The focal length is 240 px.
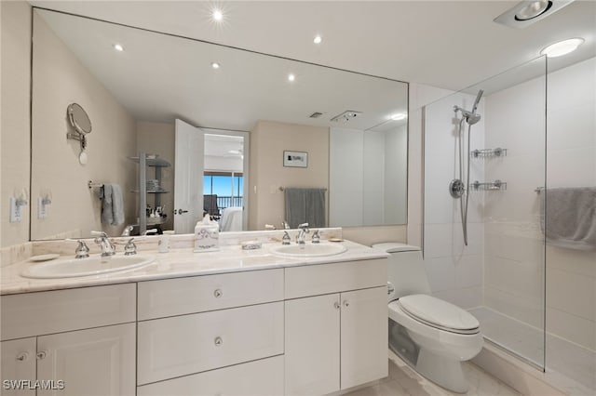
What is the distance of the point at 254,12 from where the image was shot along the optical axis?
128cm

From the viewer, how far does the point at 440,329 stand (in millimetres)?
1383

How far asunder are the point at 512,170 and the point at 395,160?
1.05 m

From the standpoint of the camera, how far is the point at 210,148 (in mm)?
1646

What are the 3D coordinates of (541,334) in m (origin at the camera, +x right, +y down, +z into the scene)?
(1.80, 1.01, 1.75)

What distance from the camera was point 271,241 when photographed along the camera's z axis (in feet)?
5.72

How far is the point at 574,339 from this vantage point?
5.91ft

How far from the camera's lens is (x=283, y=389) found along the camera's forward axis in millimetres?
1211

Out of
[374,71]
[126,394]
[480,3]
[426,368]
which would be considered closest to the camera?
[126,394]

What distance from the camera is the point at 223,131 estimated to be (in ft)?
5.44

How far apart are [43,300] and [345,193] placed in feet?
5.92

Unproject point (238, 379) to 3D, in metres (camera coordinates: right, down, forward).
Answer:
(-0.28, 0.87, 1.14)

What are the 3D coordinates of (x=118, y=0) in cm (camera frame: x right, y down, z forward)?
(-91, -100, 120)

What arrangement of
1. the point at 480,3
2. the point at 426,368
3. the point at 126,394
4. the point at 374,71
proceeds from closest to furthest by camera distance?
the point at 126,394
the point at 480,3
the point at 426,368
the point at 374,71

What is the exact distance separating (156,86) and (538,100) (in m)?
2.90

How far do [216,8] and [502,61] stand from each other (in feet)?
6.72

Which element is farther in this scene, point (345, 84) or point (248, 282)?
point (345, 84)

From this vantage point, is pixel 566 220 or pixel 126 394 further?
pixel 566 220

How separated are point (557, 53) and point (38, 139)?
335 centimetres

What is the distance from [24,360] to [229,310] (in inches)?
29.0

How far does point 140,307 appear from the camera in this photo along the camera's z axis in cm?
100

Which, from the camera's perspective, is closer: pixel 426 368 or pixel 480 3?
pixel 480 3

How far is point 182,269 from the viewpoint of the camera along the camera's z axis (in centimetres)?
111
